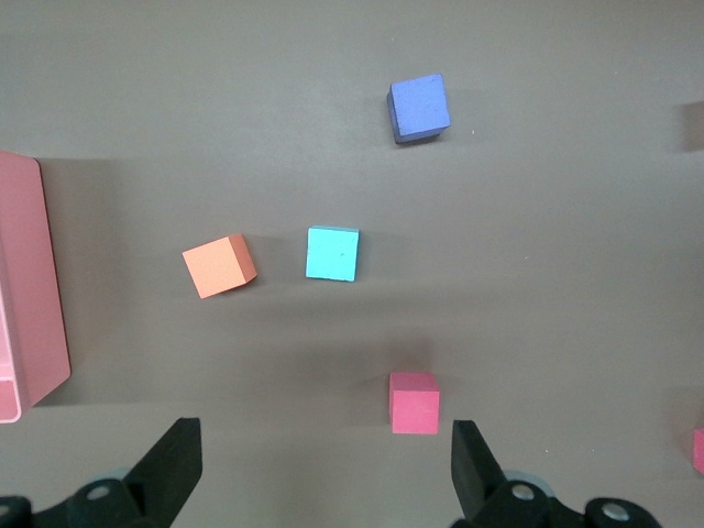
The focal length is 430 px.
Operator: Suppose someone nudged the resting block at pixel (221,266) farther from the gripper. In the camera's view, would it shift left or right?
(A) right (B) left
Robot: B
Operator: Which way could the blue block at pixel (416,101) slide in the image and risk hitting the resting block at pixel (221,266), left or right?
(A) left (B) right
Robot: A
